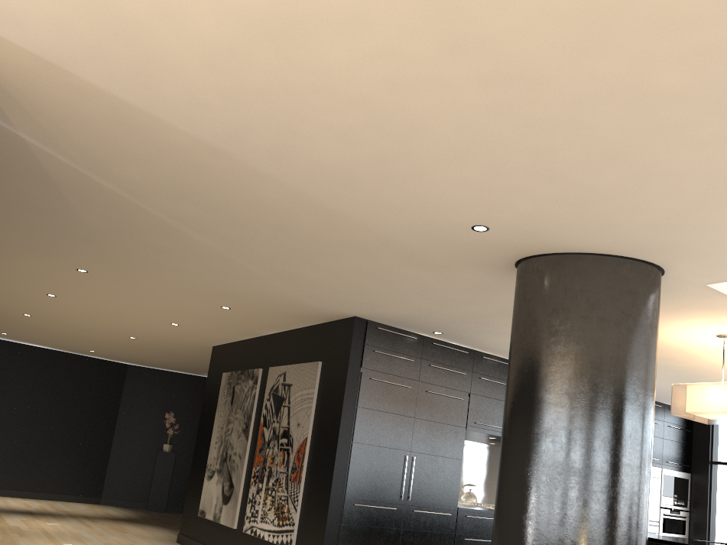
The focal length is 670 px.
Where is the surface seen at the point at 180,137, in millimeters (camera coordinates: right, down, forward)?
(-895, -655, 3382)

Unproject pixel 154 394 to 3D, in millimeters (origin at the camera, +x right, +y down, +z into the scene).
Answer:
(-4151, 2426, 13248)

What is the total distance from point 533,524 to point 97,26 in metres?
3.26

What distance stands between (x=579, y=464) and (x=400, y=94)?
2.32 m

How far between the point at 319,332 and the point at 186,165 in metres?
3.63

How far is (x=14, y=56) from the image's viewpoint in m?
2.89

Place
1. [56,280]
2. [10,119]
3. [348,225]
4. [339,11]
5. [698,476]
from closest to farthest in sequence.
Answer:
[339,11], [10,119], [348,225], [56,280], [698,476]

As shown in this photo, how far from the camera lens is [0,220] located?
5113mm

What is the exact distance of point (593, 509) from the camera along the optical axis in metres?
3.68

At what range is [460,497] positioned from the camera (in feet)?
25.5

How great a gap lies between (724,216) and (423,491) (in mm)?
4252

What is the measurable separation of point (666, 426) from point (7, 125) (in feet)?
28.4

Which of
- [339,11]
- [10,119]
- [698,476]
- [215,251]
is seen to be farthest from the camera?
[698,476]

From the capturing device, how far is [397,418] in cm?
662

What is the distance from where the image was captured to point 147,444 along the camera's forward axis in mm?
12976

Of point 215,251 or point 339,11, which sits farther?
point 215,251

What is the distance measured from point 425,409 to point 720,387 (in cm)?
277

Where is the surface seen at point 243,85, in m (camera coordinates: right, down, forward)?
(-0.49, -0.76, 2.86)

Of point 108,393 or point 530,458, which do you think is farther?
point 108,393

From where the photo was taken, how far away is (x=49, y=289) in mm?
7298

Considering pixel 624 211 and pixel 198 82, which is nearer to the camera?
pixel 198 82

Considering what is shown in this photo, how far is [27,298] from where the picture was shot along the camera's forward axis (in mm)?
7984

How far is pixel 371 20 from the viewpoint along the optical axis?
2.36 m
